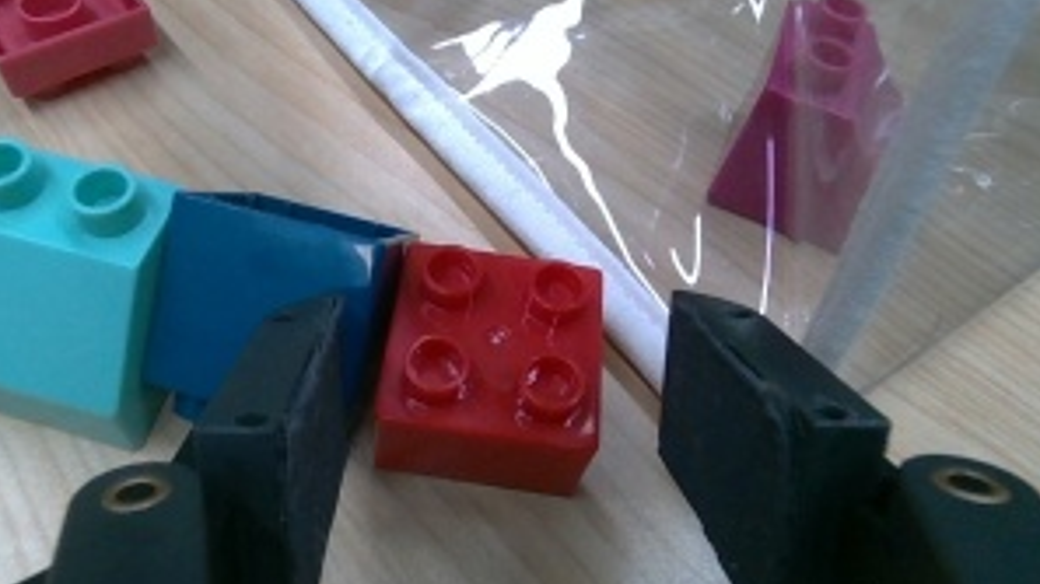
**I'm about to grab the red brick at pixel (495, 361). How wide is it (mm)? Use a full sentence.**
The width of the red brick at pixel (495, 361) is 31 millimeters.

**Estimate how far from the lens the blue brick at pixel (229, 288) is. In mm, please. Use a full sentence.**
The estimated depth of the blue brick at pixel (229, 288) from the camera is 109 millimeters.

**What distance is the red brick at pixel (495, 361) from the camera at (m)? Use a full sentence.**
The estimated depth of the red brick at pixel (495, 361) from the camera is 0.110 meters.

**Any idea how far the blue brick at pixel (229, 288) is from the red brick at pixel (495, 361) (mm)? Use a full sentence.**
The distance of the blue brick at pixel (229, 288) from the red brick at pixel (495, 361) is about 40 millimeters.

